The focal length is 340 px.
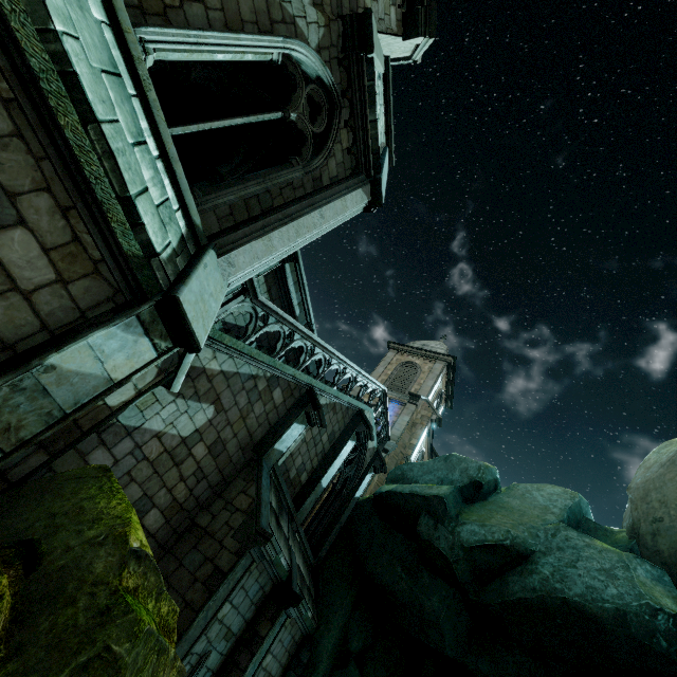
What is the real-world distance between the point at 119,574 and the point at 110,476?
140 cm

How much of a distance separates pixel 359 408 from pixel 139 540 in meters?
10.3

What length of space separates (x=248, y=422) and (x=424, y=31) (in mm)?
11001

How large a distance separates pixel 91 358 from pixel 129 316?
54 cm

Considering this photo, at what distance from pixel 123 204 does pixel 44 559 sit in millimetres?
3226

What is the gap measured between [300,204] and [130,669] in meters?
6.74

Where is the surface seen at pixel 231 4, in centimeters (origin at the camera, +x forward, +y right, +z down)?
(493, -156, -486)

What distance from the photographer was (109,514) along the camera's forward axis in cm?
326

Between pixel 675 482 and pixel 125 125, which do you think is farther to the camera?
pixel 675 482

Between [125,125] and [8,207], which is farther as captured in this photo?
[125,125]

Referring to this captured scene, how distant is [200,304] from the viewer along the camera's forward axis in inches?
169

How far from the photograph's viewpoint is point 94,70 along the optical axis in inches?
126

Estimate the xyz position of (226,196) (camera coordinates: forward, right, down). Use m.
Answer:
(5.45, -1.80, -2.29)

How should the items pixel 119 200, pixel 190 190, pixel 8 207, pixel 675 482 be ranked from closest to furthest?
pixel 8 207
pixel 119 200
pixel 190 190
pixel 675 482

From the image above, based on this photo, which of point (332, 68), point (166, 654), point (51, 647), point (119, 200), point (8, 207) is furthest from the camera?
point (332, 68)

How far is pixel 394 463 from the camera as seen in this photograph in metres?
19.8

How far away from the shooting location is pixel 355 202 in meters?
8.16

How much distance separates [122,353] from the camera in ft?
12.0

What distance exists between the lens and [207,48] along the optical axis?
4.70m

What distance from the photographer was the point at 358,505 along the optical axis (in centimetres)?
1392

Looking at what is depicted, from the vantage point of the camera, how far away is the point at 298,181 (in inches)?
271

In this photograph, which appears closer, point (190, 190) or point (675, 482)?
point (190, 190)

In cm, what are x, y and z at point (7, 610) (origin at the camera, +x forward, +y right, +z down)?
(225, -220, 181)
